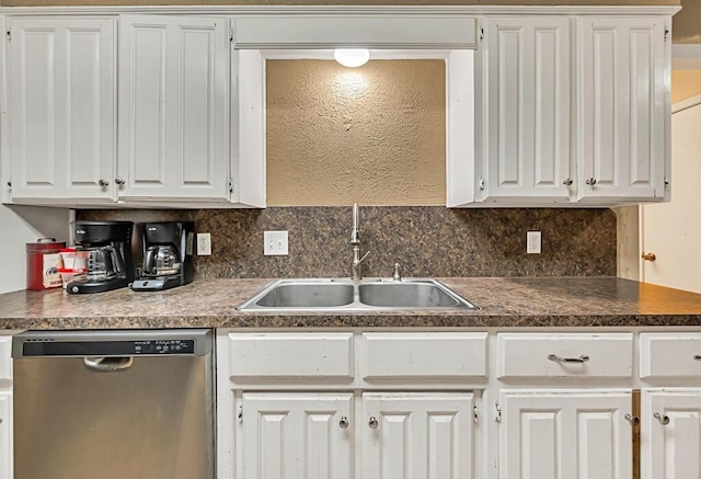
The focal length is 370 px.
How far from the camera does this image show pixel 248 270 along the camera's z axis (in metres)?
1.95

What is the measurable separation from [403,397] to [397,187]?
111 cm

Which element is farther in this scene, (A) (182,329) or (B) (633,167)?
(B) (633,167)

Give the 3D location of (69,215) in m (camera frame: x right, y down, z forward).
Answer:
(-1.46, -0.13, 1.92)

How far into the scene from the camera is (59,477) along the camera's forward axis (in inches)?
45.8

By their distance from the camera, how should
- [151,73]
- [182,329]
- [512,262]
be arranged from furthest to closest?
[512,262], [151,73], [182,329]

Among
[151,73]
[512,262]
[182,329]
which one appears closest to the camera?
[182,329]

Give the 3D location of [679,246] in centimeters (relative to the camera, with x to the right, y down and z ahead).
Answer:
(229, 5, 257)

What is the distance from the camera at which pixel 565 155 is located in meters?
1.56

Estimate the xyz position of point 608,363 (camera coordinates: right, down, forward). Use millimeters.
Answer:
(840, 403, 1204)

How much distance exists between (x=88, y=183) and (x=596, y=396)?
82.4 inches

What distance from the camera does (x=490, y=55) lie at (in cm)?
156

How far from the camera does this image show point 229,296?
4.98 ft

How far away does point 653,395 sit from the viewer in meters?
1.21

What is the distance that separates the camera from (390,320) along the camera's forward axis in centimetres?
121

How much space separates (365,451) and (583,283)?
1330mm

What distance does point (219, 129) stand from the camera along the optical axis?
5.15 ft

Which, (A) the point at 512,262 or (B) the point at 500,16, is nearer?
(B) the point at 500,16

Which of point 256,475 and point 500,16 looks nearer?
point 256,475

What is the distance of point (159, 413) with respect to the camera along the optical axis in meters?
1.18

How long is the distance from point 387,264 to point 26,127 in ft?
5.63

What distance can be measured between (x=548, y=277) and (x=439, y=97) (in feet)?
3.68

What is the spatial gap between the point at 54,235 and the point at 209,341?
48.5 inches
